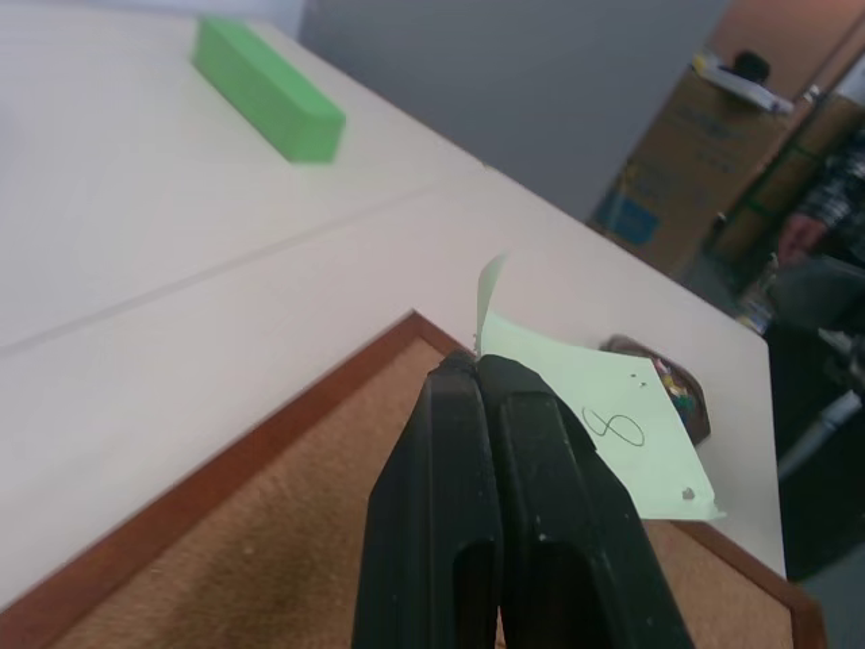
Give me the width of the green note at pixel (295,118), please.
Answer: 0.061 m
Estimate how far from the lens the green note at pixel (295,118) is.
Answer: 0.434 m
